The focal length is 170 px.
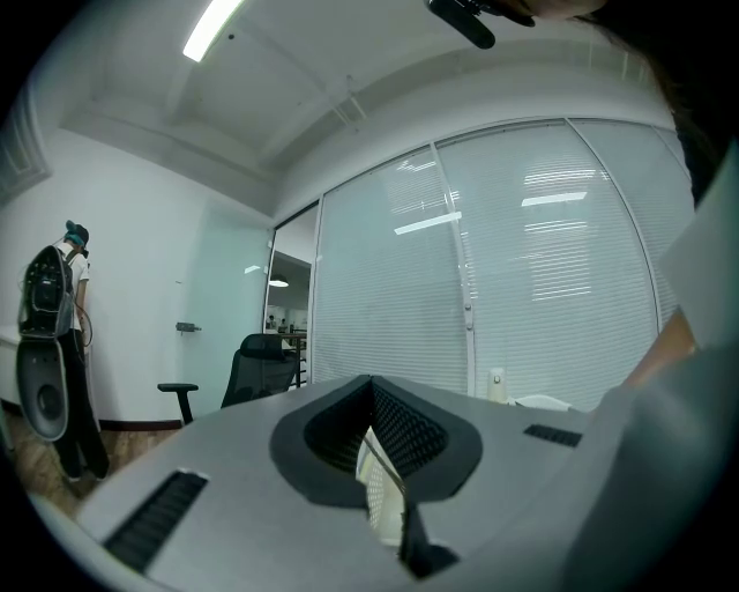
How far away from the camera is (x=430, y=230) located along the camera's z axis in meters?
0.94

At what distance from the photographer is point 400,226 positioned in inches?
41.29

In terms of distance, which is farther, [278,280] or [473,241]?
[278,280]

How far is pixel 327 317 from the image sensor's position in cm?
123.3

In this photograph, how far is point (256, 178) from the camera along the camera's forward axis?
1.86 m

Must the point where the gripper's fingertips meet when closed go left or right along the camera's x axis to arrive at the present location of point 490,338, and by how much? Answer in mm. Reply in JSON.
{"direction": "right", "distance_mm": 550}

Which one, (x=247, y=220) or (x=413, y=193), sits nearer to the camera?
(x=413, y=193)

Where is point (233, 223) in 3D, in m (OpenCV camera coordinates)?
(-1.517, -0.770, 1.582)

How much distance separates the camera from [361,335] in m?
1.05

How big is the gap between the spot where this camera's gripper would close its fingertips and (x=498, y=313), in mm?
831

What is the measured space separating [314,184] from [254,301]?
145.8 cm

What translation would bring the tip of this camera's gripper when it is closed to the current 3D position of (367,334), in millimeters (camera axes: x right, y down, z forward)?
(-18, 203, 924)

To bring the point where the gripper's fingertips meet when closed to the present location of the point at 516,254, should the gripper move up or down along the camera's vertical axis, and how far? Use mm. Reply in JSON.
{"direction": "up", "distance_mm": 235}

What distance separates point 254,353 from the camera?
40.86 inches

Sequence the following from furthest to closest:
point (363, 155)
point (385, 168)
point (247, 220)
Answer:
point (247, 220), point (363, 155), point (385, 168)

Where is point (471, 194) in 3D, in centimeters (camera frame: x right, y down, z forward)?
(58.8, -56.3, 84.0)

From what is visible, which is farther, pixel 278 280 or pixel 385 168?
pixel 278 280

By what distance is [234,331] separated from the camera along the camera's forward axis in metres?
1.52

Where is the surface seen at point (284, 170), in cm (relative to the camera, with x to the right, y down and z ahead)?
(-132.4, -190.7, 223.1)

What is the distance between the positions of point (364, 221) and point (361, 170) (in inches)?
20.80

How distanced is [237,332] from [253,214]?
1403 millimetres

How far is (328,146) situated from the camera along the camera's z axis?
5.732ft

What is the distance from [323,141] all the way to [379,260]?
6.841 ft

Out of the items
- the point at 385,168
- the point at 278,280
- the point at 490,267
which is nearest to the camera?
the point at 490,267

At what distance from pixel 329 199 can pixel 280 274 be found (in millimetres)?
1275

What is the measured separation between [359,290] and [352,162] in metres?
1.27

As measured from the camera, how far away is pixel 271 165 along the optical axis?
2.05m
